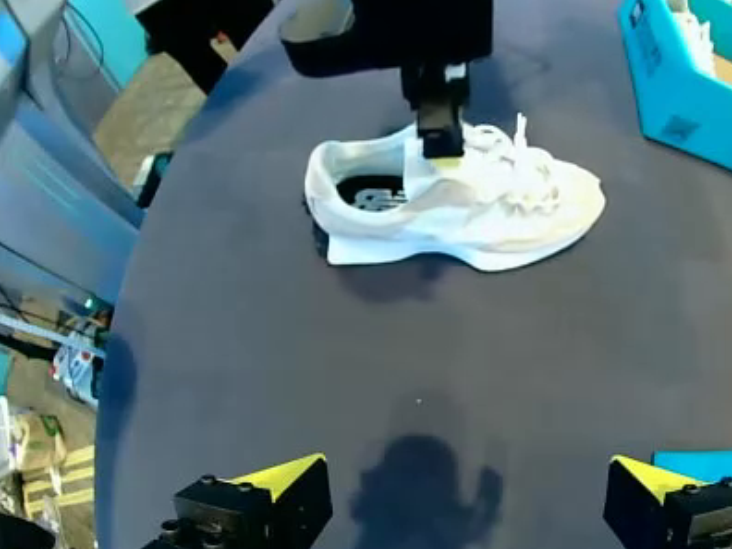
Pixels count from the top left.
est. distance pixel [215, 268] to the shoe at [463, 200]	28 cm.
est. distance pixel [182, 487] to pixel [357, 402]	23 cm.
est. distance pixel [270, 165] to pixel [309, 250]	14 cm.
est. distance pixel [328, 426] to pixel [533, 461]	19 cm.
far object pixel [357, 402] vs the shoe at [463, 200]	Pixel [357, 402].
pixel [309, 250] camera depth	41 cm.
pixel [328, 426] vs pixel [215, 268] farther	Pixel [215, 268].
